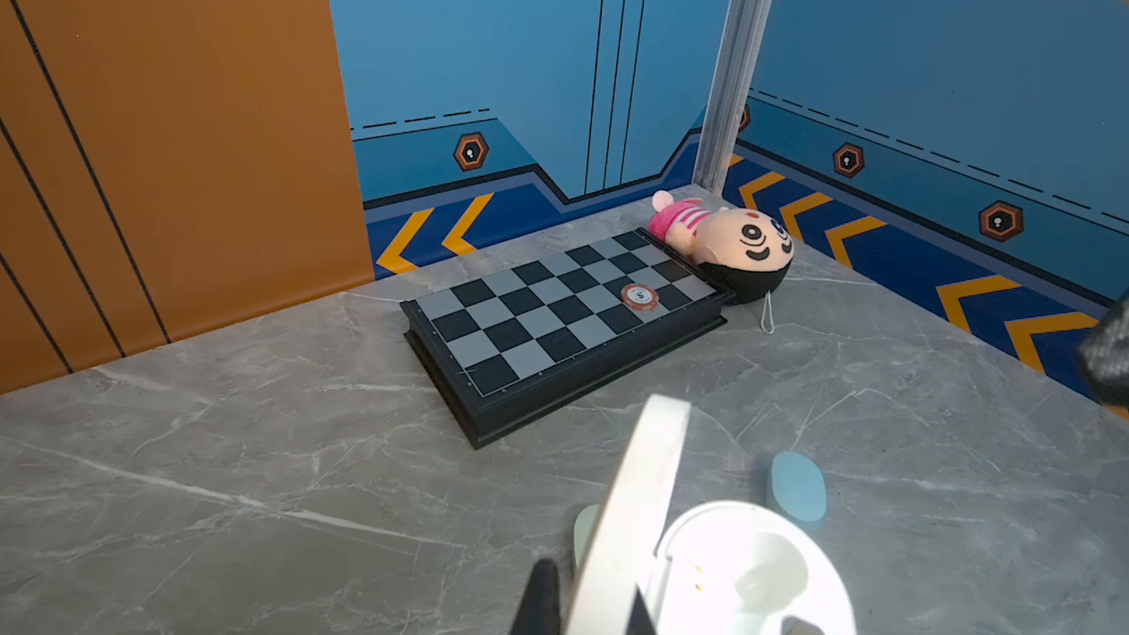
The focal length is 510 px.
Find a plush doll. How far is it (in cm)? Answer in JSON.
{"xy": [736, 237], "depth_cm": 56.4}
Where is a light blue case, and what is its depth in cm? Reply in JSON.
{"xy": [799, 487], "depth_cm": 38.8}
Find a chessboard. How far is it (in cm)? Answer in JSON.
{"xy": [549, 321], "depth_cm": 49.6}
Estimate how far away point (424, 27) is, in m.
0.52
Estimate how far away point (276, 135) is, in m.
0.48
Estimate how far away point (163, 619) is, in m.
0.31
